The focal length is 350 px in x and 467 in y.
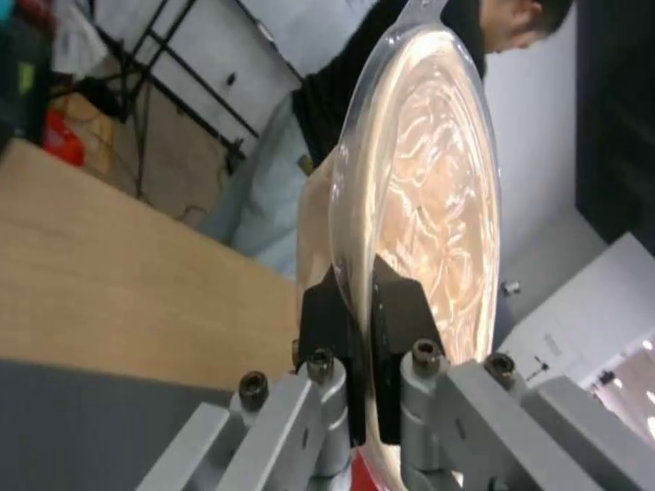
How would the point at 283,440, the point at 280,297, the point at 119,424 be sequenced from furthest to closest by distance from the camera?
the point at 280,297 → the point at 119,424 → the point at 283,440

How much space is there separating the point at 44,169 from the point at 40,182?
22mm

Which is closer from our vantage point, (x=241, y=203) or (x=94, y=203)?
(x=94, y=203)

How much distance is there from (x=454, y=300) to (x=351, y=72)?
82.4 centimetres

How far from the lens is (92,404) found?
353mm

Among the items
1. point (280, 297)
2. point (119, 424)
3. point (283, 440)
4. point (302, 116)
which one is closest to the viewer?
point (283, 440)

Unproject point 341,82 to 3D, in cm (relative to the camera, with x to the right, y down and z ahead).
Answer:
(3.8, -32.9, 94.7)

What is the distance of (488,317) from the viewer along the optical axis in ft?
0.678

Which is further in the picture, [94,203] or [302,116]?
[302,116]

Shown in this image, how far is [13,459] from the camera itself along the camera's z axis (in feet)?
0.934

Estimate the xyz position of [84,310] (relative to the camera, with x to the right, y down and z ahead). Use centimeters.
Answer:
(-27.5, 5.5, 39.3)

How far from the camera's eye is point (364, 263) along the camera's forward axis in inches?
4.83

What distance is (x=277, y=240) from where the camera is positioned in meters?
1.059

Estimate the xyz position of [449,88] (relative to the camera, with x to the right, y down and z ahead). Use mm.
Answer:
(61, -58, 173)

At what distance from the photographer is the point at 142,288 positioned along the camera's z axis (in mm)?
476

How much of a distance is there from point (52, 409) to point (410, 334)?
367 millimetres

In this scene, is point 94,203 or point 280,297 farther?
point 280,297

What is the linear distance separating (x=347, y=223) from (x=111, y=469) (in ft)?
1.145

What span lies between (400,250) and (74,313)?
38.1 centimetres

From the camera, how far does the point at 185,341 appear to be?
19.34 inches

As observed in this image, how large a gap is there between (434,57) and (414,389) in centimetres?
11.6

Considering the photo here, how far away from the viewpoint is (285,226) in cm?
104.6

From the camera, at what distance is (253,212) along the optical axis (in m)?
1.045
